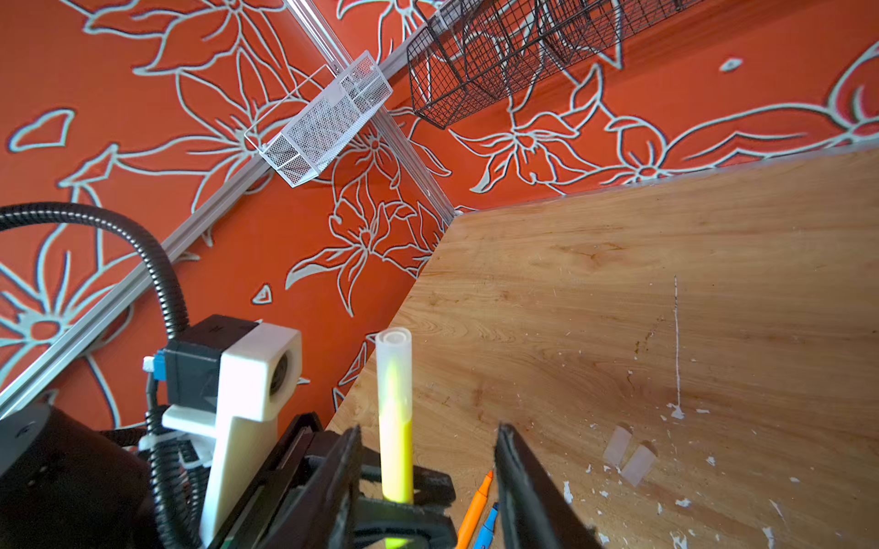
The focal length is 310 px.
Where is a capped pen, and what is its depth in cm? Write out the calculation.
Position in the image: (397, 451)
Edges: (393, 328), (396, 502)
Size in the image = √((396 − 393)² + (502 − 328)²) = 174 px
Actual size ≈ 7.9 cm
Depth = focal length × actual size / size in the image = 310 × 7.9 / 174 = 14.1 cm
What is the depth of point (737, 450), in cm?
28.0
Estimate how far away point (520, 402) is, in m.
0.431
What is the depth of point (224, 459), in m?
0.130
